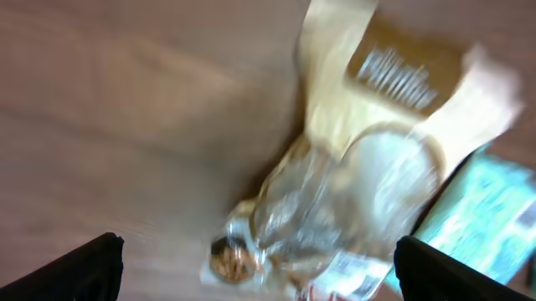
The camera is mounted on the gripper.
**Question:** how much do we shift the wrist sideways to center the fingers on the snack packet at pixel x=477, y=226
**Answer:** 5.8 inches right

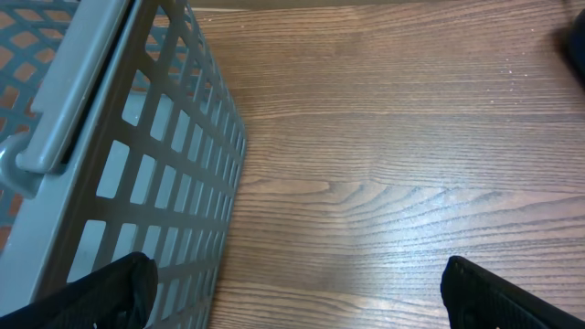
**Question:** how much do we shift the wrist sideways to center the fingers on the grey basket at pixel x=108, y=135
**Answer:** 2.8 inches left

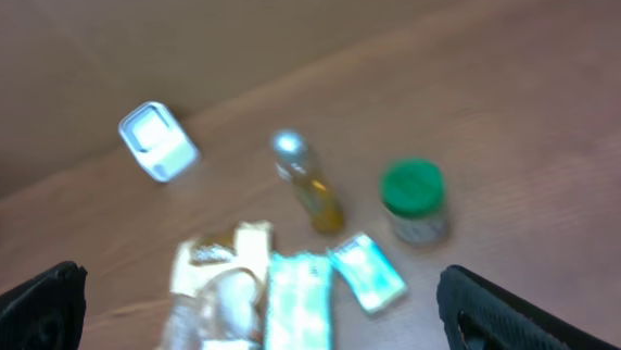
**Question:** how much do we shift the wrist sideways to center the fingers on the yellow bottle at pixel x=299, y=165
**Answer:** 1.1 inches right

